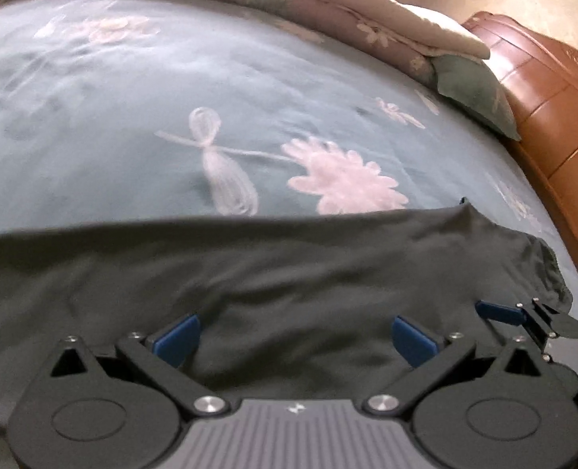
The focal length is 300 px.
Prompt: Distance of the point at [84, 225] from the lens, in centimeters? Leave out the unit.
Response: 14.5

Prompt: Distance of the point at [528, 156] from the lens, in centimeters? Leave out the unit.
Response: 81.0

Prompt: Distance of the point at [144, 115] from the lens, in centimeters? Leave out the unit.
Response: 23.1

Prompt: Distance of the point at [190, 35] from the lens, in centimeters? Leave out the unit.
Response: 38.9

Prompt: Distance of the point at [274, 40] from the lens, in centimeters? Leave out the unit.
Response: 50.8

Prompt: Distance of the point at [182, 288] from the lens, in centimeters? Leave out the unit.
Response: 15.2

